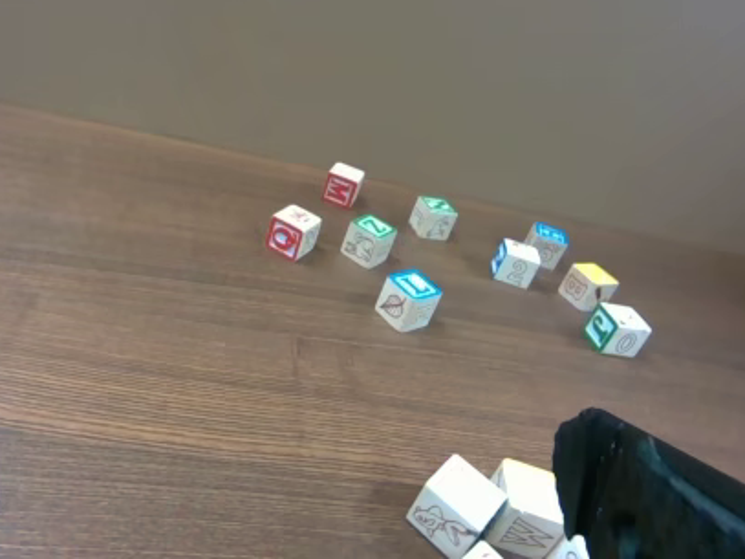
In the camera image, which way should you not move to go from the cream cube at [432, 217] toward the numeral cube at [615, 328], right or left?
[1] left
[2] right
1
Measuring horizontal pixel position from the image's left edge, is the white cube at [293, 230] nearer to that edge than the numeral cube at [615, 328]?
[1] no
[2] yes
2
Would a right-to-left scan of this photo reach the cream cube at [432, 217] before the white cube at [293, 230]?
[1] no
[2] yes
2
